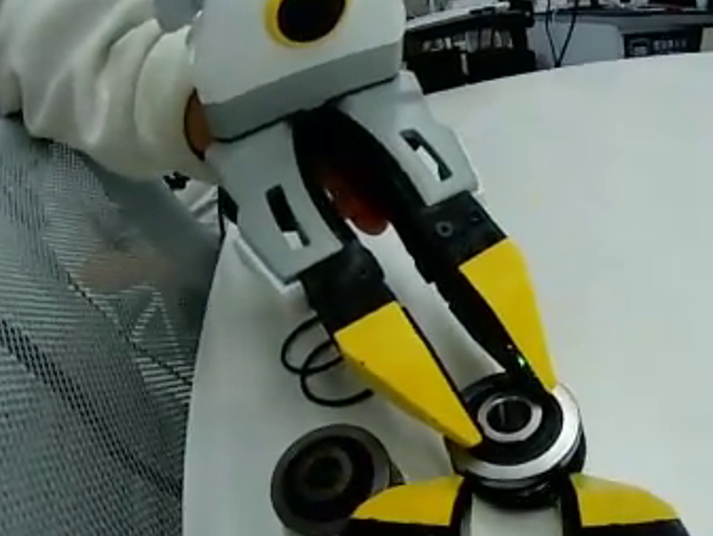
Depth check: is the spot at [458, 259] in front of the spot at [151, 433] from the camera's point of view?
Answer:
Yep.
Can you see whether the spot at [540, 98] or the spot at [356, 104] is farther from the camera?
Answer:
spot at [540, 98]
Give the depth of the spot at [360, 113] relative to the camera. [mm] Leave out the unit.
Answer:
159
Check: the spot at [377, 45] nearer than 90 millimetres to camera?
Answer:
Nope.
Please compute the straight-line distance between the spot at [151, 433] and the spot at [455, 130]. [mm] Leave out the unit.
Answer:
378
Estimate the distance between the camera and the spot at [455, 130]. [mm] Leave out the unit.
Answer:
431
